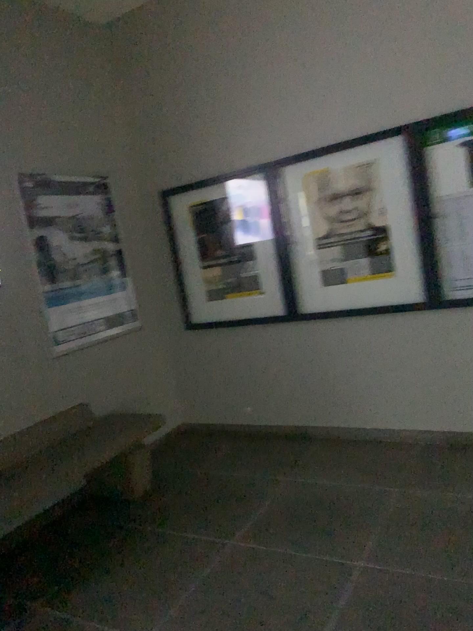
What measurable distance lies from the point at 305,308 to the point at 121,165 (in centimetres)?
183

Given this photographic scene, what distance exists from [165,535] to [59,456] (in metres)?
0.74

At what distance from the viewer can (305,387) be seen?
385cm

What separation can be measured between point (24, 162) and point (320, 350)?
235cm

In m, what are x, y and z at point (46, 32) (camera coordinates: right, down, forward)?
(-1.30, -1.90, 3.61)

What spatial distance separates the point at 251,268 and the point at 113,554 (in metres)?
2.10

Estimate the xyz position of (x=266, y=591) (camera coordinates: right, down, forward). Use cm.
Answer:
(13, 121, 225)

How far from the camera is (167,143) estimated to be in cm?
405

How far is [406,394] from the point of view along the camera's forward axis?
11.4ft

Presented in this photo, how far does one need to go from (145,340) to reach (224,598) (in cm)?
225

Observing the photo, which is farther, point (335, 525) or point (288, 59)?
point (288, 59)

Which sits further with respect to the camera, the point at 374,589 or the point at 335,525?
the point at 335,525

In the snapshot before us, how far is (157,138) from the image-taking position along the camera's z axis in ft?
13.4

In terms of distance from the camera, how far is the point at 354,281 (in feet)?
11.5

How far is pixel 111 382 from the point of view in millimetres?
3873

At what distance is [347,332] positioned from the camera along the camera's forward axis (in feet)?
11.8

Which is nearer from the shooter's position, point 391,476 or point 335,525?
point 335,525

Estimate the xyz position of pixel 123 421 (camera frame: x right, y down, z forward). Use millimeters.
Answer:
(-745, 750, 3490)

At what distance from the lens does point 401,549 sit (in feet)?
7.72

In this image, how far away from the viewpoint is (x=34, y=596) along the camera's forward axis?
2490 millimetres

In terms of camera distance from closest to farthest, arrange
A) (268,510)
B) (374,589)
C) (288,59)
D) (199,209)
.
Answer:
(374,589), (268,510), (288,59), (199,209)

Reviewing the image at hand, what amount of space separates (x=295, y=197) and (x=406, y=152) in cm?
77

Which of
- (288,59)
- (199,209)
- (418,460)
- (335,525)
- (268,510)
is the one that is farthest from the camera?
(199,209)
